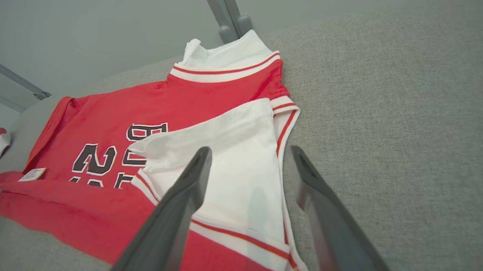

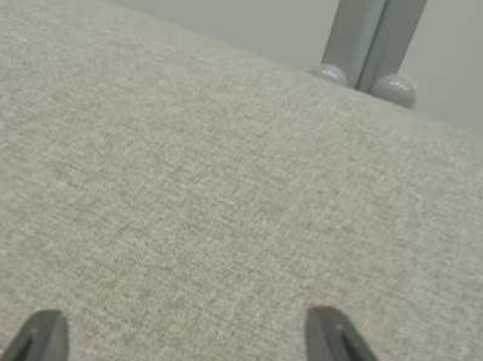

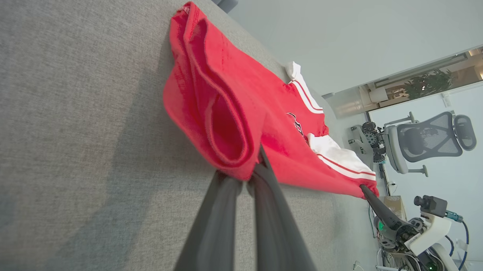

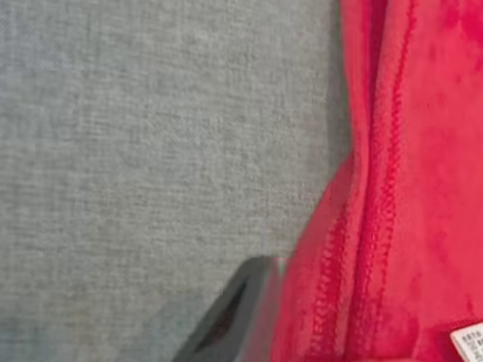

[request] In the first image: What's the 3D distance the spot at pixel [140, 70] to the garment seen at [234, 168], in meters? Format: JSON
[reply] {"answer_m": 0.292}
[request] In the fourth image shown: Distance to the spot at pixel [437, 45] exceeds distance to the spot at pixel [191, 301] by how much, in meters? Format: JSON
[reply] {"answer_m": 0.035}
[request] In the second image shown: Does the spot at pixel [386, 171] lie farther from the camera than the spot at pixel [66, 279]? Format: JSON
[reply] {"answer": true}
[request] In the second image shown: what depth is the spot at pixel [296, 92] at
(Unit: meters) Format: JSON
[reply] {"answer_m": 0.228}
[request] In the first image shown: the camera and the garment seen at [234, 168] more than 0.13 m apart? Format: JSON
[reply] {"answer": true}
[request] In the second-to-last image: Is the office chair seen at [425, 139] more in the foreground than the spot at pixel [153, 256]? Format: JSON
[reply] {"answer": false}
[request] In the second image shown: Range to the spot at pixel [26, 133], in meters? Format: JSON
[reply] {"answer_m": 0.163}
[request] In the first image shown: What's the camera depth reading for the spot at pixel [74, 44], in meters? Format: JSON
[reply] {"answer_m": 0.660}
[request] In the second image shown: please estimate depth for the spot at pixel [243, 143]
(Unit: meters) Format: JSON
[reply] {"answer_m": 0.187}
